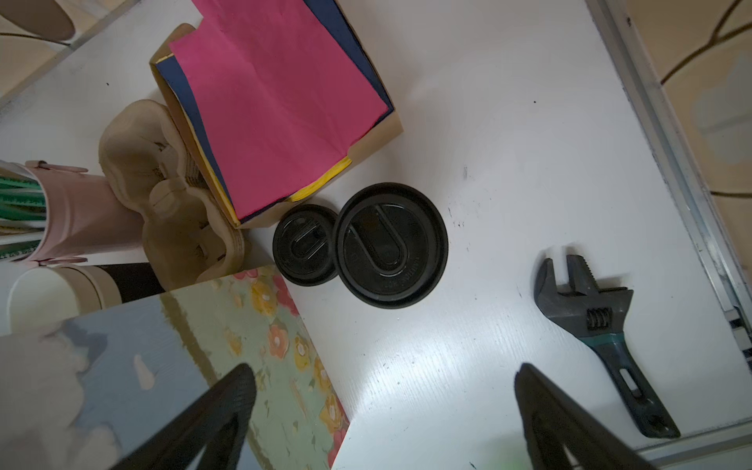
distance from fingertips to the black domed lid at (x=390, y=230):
107 millimetres
